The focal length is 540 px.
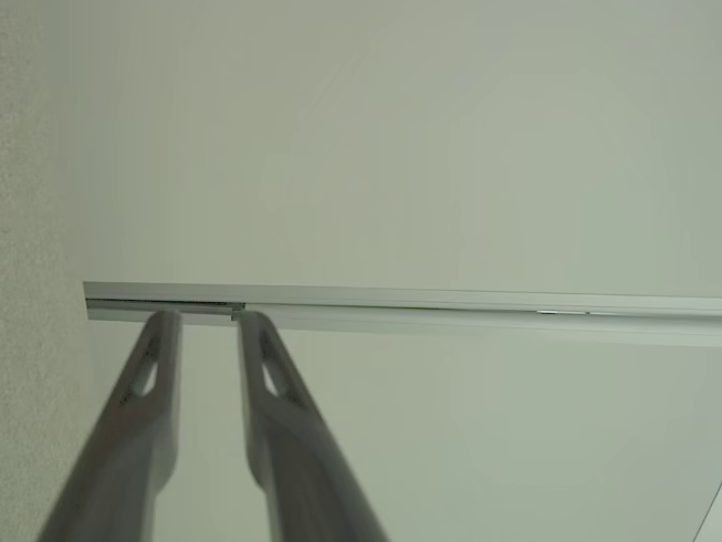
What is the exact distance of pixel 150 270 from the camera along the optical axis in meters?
0.713

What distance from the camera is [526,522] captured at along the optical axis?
97.8 cm

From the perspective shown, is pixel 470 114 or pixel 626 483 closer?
pixel 470 114

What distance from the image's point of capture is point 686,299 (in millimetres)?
848

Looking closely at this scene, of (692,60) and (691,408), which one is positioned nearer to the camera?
(692,60)

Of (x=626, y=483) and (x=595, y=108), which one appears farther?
(x=626, y=483)

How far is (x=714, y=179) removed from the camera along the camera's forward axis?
0.799 metres

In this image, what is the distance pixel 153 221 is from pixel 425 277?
0.376 meters

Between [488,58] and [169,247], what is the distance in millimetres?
451

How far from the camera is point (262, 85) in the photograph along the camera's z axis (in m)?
0.647

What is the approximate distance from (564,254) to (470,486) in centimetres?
40.4

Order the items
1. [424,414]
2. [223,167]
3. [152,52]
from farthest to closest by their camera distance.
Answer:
[424,414]
[223,167]
[152,52]

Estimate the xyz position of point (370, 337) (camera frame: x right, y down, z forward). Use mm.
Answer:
(12, 97, 808)

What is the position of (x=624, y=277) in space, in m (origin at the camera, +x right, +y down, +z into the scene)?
(0.346, 0.009, 0.834)

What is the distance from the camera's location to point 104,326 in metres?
0.738

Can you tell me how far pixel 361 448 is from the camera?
0.880 m

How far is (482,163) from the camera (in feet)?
2.403

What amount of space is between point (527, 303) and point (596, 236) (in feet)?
0.396

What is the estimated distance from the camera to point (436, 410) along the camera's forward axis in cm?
87.3

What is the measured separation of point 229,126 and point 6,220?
0.439 meters

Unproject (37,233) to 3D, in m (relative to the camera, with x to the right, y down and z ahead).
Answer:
(-0.189, -0.023, 0.288)

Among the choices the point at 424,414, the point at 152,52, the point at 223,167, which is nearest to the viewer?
the point at 152,52

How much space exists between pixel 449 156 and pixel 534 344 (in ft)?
1.026
